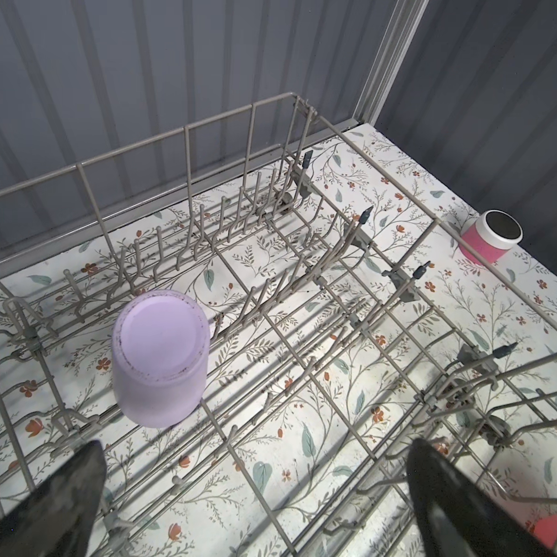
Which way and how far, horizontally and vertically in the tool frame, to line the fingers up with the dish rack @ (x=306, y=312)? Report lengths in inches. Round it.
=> right 3 / down 5
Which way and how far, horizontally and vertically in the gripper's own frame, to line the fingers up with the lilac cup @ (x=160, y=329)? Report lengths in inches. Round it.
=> left 2 / down 1
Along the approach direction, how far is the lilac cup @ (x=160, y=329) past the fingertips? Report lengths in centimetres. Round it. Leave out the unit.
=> 10
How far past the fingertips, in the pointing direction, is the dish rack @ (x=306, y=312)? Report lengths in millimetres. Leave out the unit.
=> 295
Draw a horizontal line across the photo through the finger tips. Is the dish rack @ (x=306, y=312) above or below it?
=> above
